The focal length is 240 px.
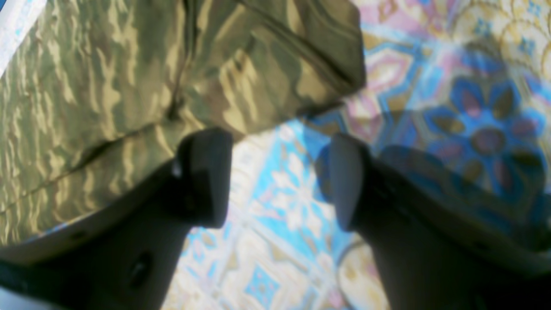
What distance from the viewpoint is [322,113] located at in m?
0.183

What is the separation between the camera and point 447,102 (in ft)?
0.501

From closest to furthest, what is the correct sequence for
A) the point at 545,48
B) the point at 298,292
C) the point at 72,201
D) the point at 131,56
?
1. the point at 545,48
2. the point at 298,292
3. the point at 131,56
4. the point at 72,201

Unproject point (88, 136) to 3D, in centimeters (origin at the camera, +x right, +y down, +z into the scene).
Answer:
(-23.8, -2.4, 29.7)

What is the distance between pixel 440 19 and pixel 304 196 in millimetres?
154

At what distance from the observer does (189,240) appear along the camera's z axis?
23.4cm

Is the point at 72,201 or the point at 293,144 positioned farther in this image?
the point at 72,201

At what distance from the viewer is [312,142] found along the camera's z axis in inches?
7.31

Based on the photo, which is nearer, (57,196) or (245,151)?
(245,151)

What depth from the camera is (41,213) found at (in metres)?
0.355

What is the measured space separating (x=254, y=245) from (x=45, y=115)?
38.9 centimetres

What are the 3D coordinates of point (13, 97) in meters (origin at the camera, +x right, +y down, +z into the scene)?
(-0.451, -0.100, 0.397)

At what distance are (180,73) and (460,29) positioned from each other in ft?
0.742

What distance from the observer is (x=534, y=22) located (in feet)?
0.444

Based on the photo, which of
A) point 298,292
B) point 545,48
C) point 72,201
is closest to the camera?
point 545,48

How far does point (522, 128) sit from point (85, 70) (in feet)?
1.475

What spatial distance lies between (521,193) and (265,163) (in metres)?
0.167

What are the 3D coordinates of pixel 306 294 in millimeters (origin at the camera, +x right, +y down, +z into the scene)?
(24, 109, 185)

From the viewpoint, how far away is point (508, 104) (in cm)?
14.1

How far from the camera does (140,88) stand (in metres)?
0.239

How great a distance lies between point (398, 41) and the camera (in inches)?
6.45

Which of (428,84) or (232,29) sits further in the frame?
(232,29)

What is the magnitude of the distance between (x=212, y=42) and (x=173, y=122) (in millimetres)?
83
